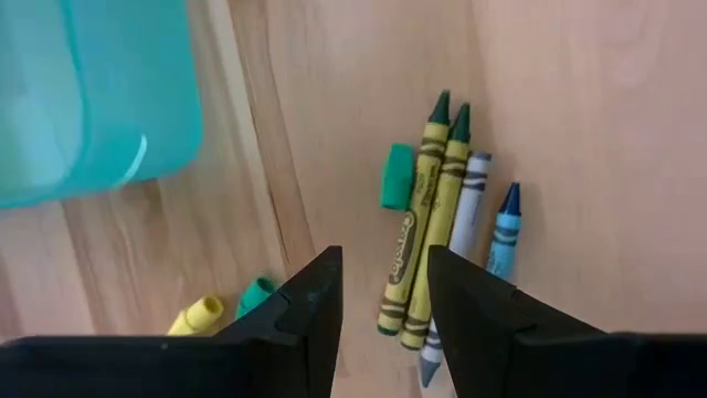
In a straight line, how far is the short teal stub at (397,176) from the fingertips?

approx. 3.6 centimetres

